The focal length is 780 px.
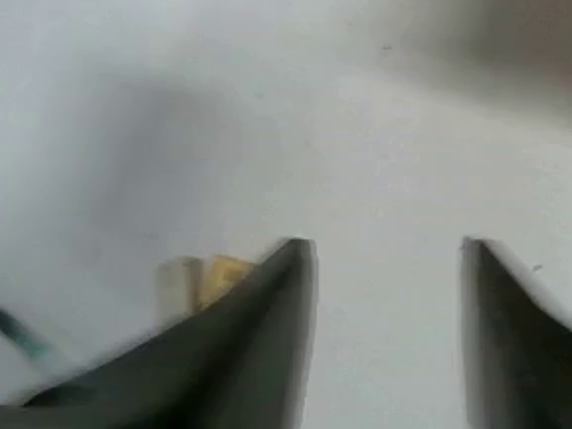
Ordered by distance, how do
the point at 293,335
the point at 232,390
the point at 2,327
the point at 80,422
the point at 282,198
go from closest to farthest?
the point at 80,422 → the point at 232,390 → the point at 293,335 → the point at 282,198 → the point at 2,327

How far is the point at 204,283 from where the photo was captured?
1.189 feet

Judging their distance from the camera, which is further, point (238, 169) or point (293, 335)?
point (238, 169)

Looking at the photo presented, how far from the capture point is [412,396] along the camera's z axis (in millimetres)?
284

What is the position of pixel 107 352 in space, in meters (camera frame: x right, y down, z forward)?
(-0.084, 0.066, 0.399)

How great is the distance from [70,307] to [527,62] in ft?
0.879

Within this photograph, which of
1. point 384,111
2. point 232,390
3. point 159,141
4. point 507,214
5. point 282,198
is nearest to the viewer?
point 232,390

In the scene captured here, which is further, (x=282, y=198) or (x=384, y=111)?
(x=282, y=198)

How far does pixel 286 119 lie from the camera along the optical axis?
35.0 cm

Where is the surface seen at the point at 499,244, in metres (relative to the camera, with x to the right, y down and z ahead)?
(0.076, 0.011, 0.271)

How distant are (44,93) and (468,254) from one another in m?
0.300

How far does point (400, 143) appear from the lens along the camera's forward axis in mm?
307

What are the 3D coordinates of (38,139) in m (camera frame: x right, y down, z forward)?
(-0.140, -0.044, 0.473)

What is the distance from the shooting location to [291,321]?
0.133 meters

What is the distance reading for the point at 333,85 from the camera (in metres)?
0.335

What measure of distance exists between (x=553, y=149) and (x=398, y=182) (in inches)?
2.56

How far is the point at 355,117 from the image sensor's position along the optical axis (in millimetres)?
324

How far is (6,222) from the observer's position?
1.566 feet

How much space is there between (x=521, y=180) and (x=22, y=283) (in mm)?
296

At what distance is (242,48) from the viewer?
0.377m

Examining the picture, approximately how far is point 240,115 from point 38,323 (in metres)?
0.165

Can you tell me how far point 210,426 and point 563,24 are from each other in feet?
0.760

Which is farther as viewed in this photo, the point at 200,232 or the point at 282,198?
the point at 200,232
